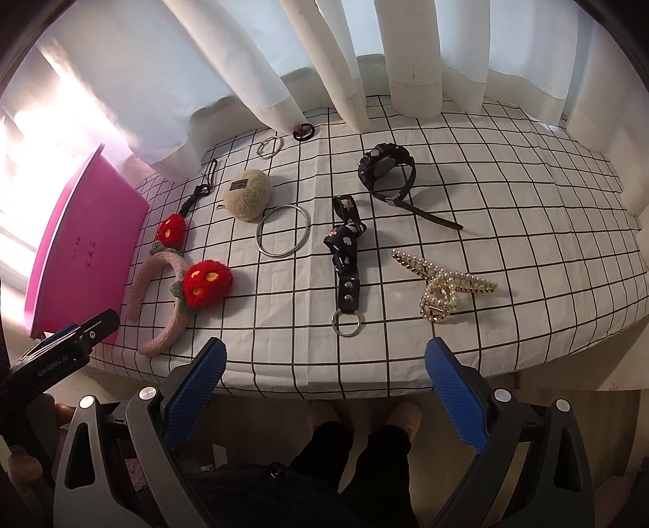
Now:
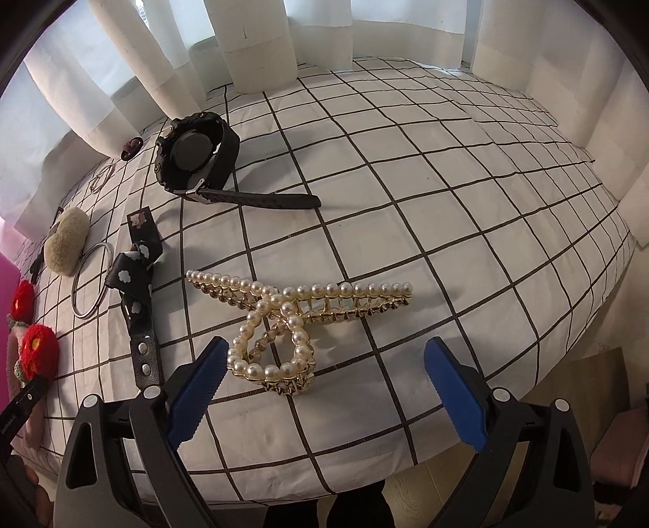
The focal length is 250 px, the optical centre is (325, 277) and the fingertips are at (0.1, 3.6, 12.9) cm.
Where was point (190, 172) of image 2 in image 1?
[376, 178]
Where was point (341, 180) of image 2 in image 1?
[472, 215]
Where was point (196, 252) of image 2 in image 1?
[386, 235]
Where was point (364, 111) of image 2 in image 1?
[488, 163]
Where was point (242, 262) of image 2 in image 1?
[417, 249]
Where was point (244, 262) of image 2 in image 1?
[418, 249]
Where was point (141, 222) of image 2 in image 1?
[350, 206]
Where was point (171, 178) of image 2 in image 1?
[369, 182]
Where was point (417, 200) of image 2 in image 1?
[508, 238]
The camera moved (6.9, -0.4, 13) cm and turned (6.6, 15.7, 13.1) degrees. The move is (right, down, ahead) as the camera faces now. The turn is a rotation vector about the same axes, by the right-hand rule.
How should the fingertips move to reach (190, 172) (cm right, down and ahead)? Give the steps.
Same point in image 1: (376, 178)
Lens distortion: too large to triangulate
Estimated depth ≈ 17.1 cm
Right of the camera ≈ -11.2 cm
Down from the camera ≈ -8.6 cm
From the fingertips = (right, down, depth) - fingertips = (-11.2, -8.6, 17.1) - (0.1, 3.6, 12.9) = (-11.3, -12.2, 4.2) cm
Between the fingers? no
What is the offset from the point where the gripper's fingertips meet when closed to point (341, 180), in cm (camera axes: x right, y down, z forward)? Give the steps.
Same point in image 1: (472, 215)
Lens distortion: too large to triangulate
Estimated depth ≈ 15.9 cm
Right of the camera ≈ 1.1 cm
Down from the camera ≈ -6.5 cm
From the fingertips = (right, down, depth) - fingertips = (1.1, -6.5, 15.9) - (0.1, 3.6, 12.9) = (1.0, -10.1, 3.0) cm
Between the fingers? no
